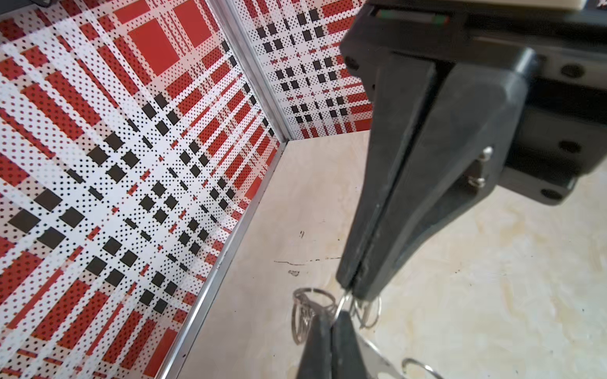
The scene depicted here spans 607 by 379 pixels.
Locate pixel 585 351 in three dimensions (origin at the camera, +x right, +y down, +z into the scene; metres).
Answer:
(0.307, 0.165, 0.260)

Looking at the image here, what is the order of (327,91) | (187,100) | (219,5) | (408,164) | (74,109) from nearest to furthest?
(408,164) → (74,109) → (187,100) → (219,5) → (327,91)

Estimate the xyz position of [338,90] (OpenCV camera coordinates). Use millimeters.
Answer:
(97, -247, 680)

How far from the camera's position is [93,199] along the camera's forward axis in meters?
0.413

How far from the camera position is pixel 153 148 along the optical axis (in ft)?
1.614

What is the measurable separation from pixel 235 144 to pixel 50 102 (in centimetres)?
33.9

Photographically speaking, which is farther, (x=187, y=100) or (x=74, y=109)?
(x=187, y=100)

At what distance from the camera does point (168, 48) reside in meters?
0.510

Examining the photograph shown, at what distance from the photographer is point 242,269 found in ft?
1.731

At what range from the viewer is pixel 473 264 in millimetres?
362

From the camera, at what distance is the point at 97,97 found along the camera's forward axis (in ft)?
1.357

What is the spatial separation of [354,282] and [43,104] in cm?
45.1

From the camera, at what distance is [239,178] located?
68.0cm

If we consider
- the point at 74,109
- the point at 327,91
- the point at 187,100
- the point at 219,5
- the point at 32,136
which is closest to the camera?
the point at 32,136

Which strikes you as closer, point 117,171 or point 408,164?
point 408,164

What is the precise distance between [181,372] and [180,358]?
3.8 cm

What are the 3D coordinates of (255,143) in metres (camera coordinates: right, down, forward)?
(-0.126, -0.121, 0.736)

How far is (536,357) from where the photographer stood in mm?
275

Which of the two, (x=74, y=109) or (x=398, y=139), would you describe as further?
(x=74, y=109)

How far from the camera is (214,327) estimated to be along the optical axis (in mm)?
470

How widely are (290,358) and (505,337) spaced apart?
27.9cm

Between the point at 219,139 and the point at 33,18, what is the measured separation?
319mm

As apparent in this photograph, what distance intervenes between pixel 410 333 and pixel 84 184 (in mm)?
487
